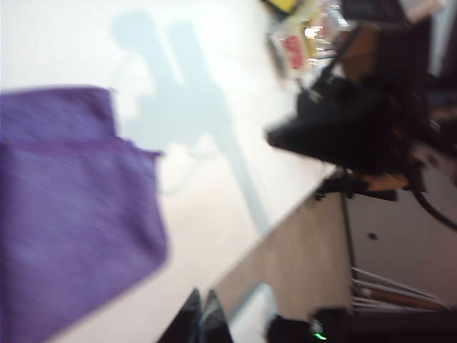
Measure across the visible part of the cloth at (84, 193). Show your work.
Real size: about 17.5 cm
Edges: (84, 86), (84, 316)
Size in pixels = 316 - 86 = 230 px
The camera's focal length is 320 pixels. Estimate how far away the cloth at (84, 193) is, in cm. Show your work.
Distance from the camera = focal length * real size / size in pixels = 320 * 17.5 / 230 = 24.3 cm
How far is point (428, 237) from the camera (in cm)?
386.0
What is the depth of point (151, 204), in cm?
30.2
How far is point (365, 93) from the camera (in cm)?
24.4
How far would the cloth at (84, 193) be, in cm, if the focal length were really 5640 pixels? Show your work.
Distance from the camera = focal length * real size / size in pixels = 5640 * 17.5 / 230 = 429.1 cm
